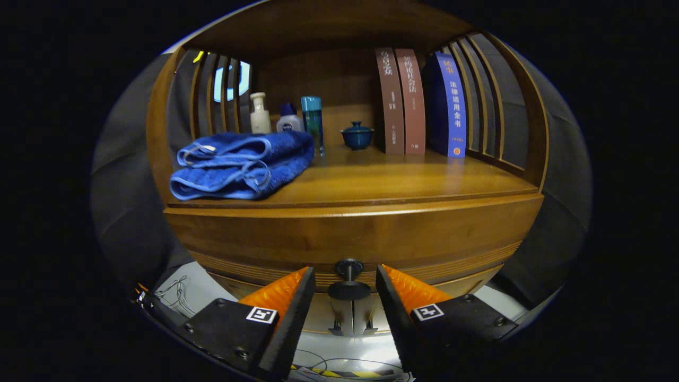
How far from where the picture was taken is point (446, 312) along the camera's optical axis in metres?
0.053

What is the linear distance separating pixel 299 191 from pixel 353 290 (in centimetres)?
11.2

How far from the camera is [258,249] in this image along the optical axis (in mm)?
145

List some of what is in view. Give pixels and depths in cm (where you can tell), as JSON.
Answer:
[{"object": "white-and-blue bottle", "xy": [289, 121], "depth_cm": 32.6}, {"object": "folded blue towel", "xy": [241, 164]}, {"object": "cream bottle", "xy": [260, 113], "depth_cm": 29.8}, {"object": "teal bottle", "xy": [312, 123], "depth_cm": 31.0}, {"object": "countertop", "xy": [403, 183], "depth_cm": 16.4}, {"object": "dark round knob", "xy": [349, 278]}]

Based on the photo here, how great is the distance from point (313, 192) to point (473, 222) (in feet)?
0.501

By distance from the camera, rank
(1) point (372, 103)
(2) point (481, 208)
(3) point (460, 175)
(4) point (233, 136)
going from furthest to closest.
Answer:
1. (1) point (372, 103)
2. (4) point (233, 136)
3. (3) point (460, 175)
4. (2) point (481, 208)

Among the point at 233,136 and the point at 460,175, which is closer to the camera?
the point at 460,175

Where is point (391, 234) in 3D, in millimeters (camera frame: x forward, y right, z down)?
(130, 38, 32)

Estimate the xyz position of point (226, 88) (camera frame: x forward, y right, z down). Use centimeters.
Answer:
(24.0, -26.5, -28.4)

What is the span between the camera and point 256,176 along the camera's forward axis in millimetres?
142

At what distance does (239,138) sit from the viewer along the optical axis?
0.766 ft

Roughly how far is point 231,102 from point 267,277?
421 millimetres

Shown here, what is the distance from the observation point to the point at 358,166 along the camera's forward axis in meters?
0.232

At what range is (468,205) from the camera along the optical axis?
0.394 feet

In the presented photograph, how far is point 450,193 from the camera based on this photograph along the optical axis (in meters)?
0.133

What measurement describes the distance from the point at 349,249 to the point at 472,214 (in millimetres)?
114

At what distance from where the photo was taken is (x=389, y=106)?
0.865ft

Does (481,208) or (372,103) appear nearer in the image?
(481,208)
